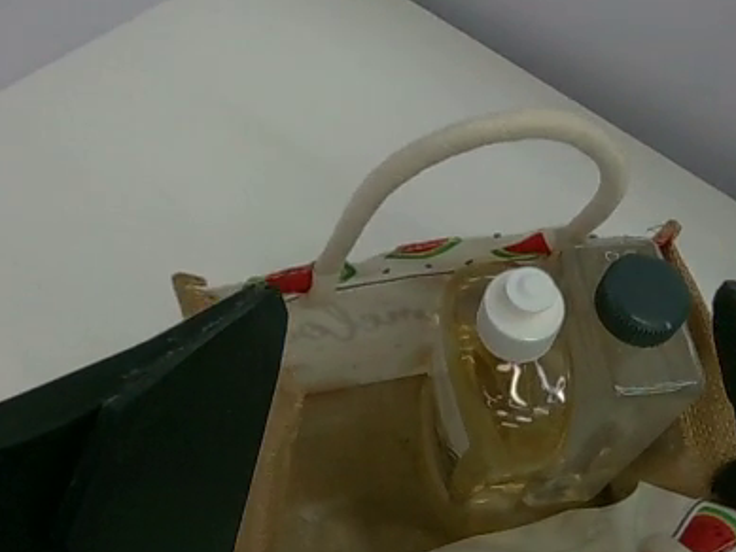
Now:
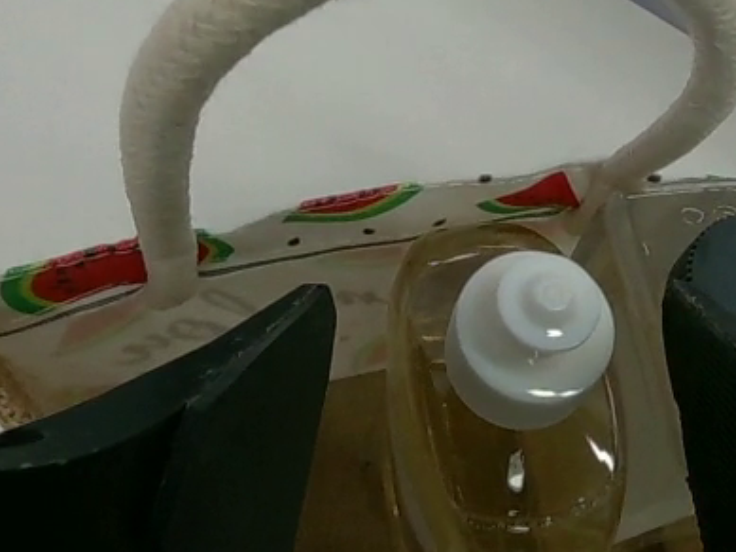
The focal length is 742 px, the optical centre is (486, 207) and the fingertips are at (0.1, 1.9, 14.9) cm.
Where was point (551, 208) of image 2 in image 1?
[534, 255]
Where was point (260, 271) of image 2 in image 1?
[365, 289]
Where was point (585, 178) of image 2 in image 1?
[553, 236]
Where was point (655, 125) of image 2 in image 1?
[587, 207]
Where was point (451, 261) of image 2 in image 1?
[474, 281]
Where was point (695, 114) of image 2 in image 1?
[601, 200]
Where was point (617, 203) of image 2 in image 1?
[570, 250]
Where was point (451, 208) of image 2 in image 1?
[476, 253]
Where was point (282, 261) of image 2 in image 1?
[378, 283]
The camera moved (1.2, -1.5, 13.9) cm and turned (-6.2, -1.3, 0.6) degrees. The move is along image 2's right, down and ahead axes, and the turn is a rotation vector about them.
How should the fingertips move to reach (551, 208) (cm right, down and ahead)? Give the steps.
Same point in image 1: (534, 255)
Lens distortion: small
Without the rotation = (534, 255) rotated by (6.2, 1.3, -0.6) degrees = (551, 174)
Shift in y = 174 - 208 = -34 px
Pixels from centre = 174 - 207 = -33 px
Depth = (focal length · move down - pixels from centre · move ahead) / shift = (742 · (-1.5) - (-33) · 13.9) / (-34) = (-1113 - (-458.7)) / (-34) = -654.3 / (-34) = 19.2 cm
Right of the camera = (x - centre x) · depth / focal length = (551 - 486) · 19.2 / 742 = 1.7 cm
Down from the camera = (y - centre y) · depth / focal length = (208 - 207) · 19.2 / 742 = 0.0 cm
From the fingertips = (right, down, depth) - fingertips = (1.7, 0.0, 19.2) - (0.1, 1.9, 14.9) = (1.6, -1.9, 4.3) cm
Between the fingers? no
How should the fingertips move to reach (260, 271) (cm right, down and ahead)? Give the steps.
Same point in image 1: (365, 289)
Lens distortion: small
Without the rotation = (365, 289) rotated by (6.2, 1.3, -0.6) degrees = (383, 209)
Shift in x = 383 - 260 = 123 px
Pixels from centre = 383 - 486 = -103 px
Depth = (focal length · move right - pixels from centre · move ahead) / shift = (742 · 1.2 - (-103) · 13.9) / 123 = (890.4 - (-1431.7)) / 123 = 2322.1 / 123 = 18.9 cm
Right of the camera = (x - centre x) · depth / focal length = (260 - 486) · 18.9 / 742 = -5.8 cm
Down from the camera = (y - centre y) · depth / focal length = (271 - 207) · 18.9 / 742 = 1.6 cm
From the fingertips = (right, down, depth) - fingertips = (-5.8, 1.6, 18.9) - (0.1, 1.9, 14.9) = (-5.9, -0.3, 4.0) cm
Between the fingers? no
